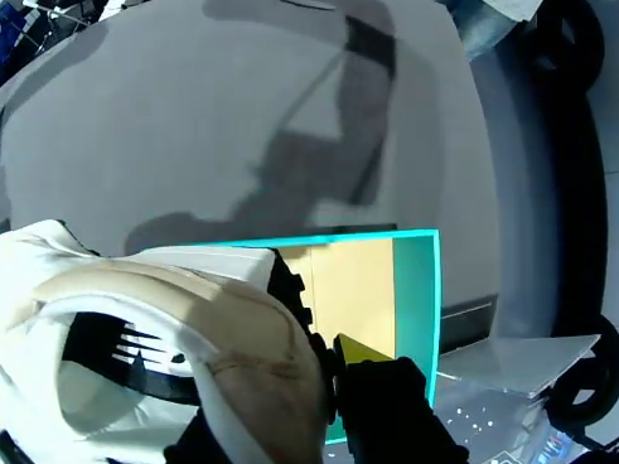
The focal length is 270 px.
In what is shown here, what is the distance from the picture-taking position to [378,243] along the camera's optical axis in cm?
44.5

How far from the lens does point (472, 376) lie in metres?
0.297

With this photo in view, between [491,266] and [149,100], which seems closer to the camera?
[149,100]

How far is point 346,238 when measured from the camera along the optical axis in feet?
0.982

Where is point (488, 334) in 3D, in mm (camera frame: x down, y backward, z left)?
(238, -482, -411)

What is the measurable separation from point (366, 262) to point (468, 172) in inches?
11.56

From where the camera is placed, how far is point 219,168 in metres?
0.419

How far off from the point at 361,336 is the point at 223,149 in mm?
400

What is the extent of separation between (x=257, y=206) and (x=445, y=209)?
1.138ft

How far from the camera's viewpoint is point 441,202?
1.523 ft

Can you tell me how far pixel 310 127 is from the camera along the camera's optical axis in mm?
436

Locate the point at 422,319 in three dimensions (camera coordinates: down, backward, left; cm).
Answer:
(12.8, -35.0, -16.4)

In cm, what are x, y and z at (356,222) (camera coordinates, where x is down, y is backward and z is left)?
(-1.6, -44.5, -7.8)

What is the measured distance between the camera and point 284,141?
431 mm

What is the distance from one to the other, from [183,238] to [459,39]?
2.580 ft

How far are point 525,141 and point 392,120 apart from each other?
154.3 centimetres

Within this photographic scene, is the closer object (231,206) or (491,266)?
(231,206)

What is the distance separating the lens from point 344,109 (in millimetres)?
442

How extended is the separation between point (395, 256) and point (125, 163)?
1.701ft

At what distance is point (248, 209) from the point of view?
0.425m

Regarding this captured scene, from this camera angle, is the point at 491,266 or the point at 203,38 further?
the point at 491,266
